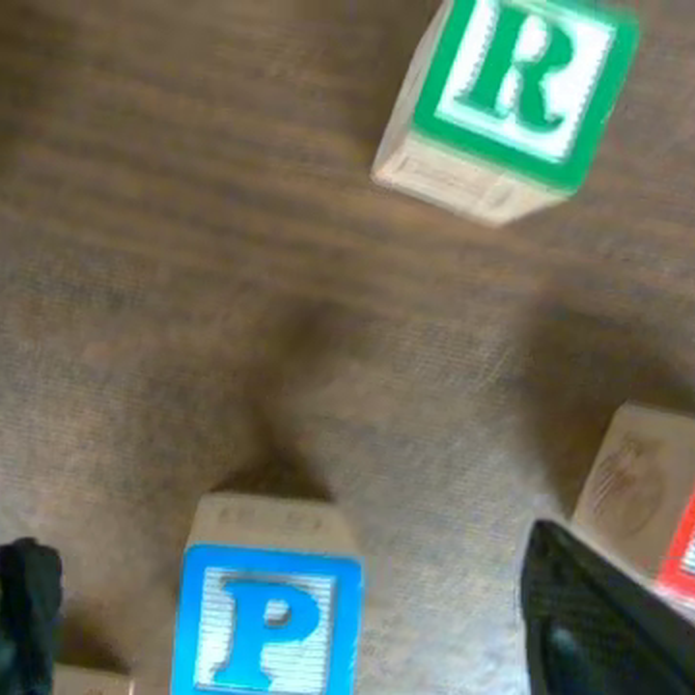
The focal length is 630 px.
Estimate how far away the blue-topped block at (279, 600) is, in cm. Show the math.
Actual size: about 3.0 cm
Opposite edges: (181, 592), (360, 607)
Size in pixels = sqrt((360 - 181)^2 + (607 - 592)^2) = 180 px
Distance from the camera = focal length * actual size / size in pixels = 630 * 3.0 / 180 = 10.5 cm
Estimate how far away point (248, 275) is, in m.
0.134
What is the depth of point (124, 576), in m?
0.136
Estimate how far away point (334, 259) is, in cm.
13.4
